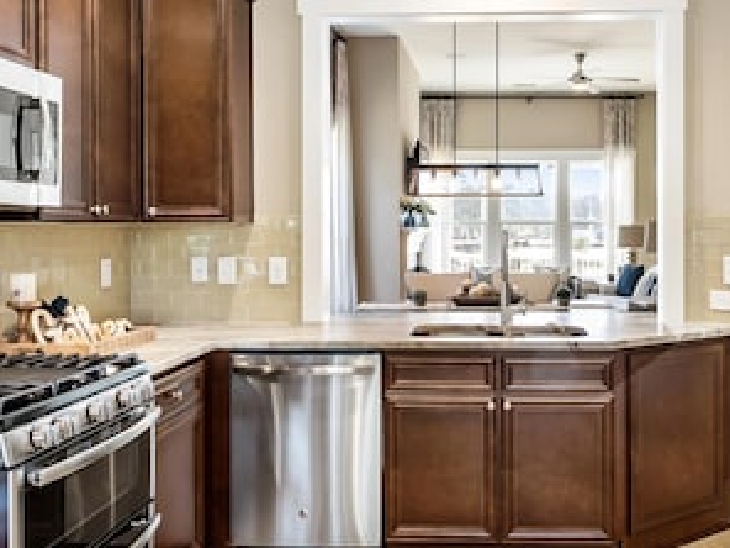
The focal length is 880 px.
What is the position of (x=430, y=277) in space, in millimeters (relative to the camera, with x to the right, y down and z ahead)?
(596, 31, 7793)

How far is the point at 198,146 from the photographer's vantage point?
3651 millimetres

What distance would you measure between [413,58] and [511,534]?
590 centimetres

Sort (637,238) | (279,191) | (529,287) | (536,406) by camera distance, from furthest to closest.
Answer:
(637,238)
(529,287)
(279,191)
(536,406)

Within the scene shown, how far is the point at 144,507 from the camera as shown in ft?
8.93

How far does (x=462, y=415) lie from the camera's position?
131 inches

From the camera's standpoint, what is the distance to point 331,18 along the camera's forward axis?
3926 mm

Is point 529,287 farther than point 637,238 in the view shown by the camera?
No

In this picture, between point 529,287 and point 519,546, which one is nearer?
point 519,546

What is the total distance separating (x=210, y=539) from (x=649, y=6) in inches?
112

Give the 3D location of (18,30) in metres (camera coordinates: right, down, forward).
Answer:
(-1.02, -0.72, 2.72)

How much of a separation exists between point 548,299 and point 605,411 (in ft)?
15.2

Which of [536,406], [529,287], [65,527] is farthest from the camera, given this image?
[529,287]

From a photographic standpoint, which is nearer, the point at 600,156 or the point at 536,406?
the point at 536,406

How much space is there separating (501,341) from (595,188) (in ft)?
26.8

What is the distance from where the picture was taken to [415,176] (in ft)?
25.7

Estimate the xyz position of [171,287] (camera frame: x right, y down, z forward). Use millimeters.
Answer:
(-852, 58, 4055)

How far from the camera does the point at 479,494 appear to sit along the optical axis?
3.33 m

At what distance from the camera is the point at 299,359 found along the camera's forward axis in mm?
3409

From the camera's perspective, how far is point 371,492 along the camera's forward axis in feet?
11.1

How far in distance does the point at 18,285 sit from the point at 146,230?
887mm

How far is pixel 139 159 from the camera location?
3.55m

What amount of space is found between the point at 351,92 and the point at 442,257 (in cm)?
435
